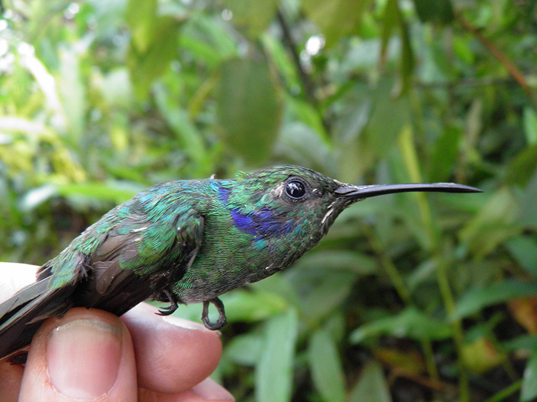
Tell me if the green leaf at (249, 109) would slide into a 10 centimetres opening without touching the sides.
Yes
